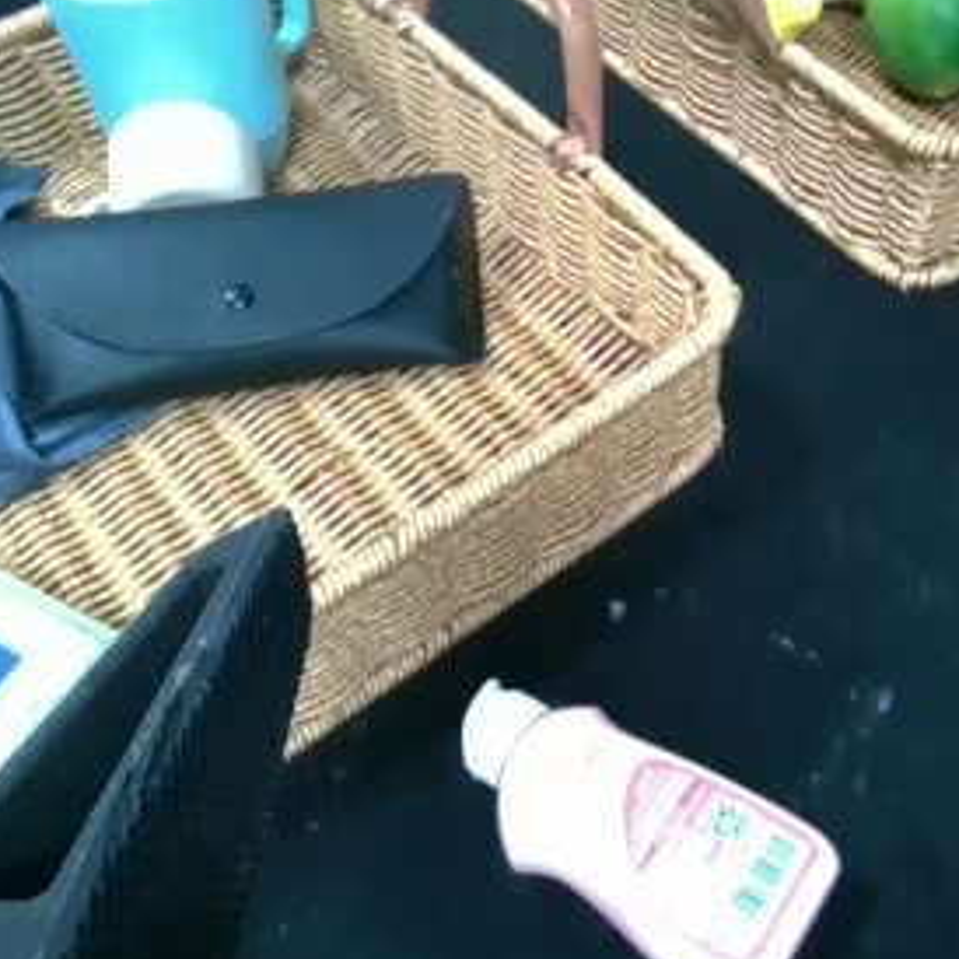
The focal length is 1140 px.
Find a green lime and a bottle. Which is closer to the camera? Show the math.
Green lime: at (939, 36), depth ≈ 46.3 cm
Bottle: at (698, 866), depth ≈ 30.0 cm
Compare the depths: 30.0 < 46.3
Answer: bottle
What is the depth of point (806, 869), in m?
0.299
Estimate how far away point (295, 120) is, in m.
0.494
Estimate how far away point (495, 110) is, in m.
0.411
